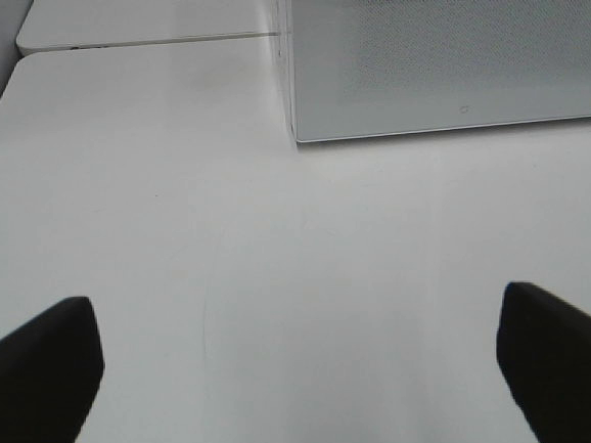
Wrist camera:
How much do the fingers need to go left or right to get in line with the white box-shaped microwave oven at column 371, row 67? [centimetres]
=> right by 7.2 cm
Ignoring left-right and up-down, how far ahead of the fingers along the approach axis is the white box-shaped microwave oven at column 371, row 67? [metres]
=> 0.393 m
